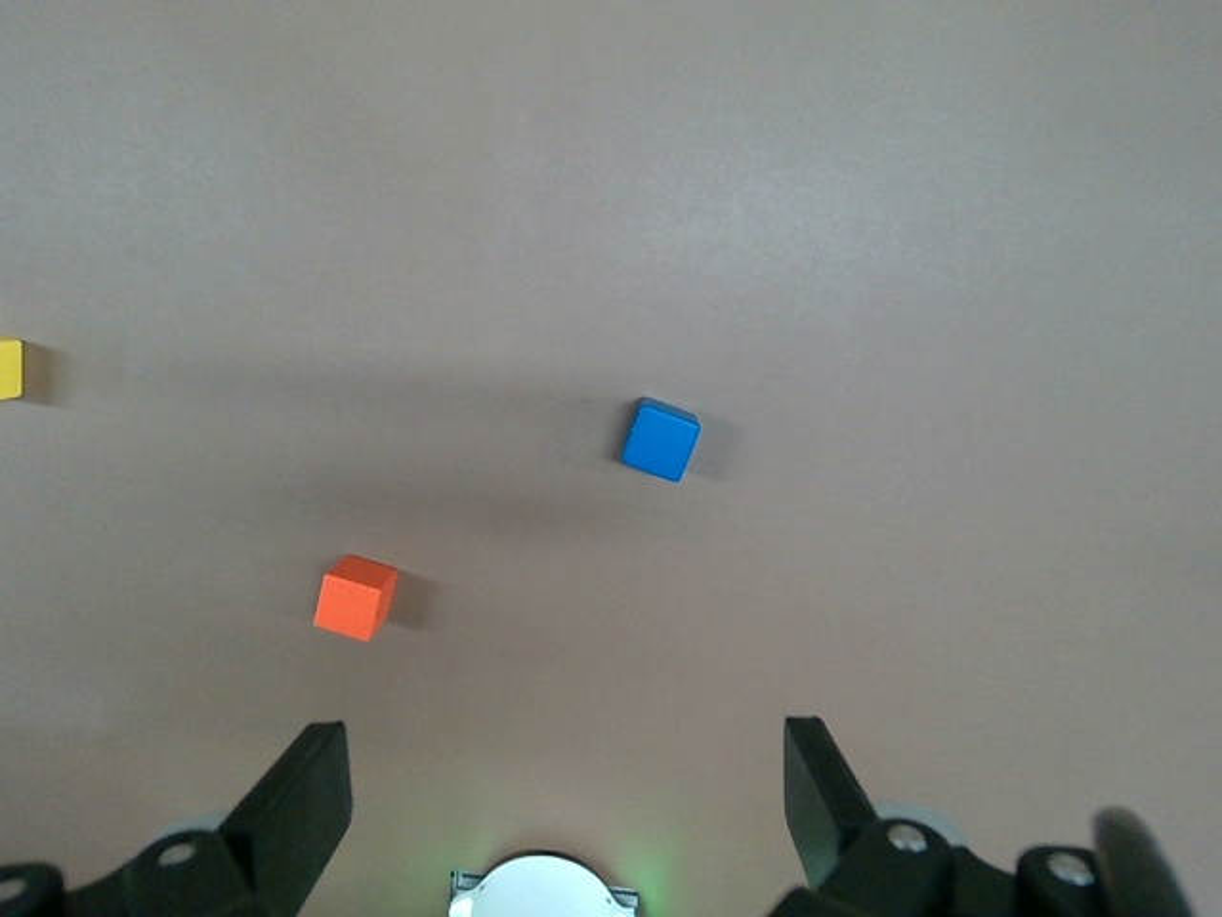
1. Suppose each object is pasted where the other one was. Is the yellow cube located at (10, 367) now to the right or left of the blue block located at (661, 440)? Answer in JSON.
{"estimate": "right"}
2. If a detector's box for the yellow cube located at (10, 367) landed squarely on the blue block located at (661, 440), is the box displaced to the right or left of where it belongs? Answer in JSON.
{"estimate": "right"}
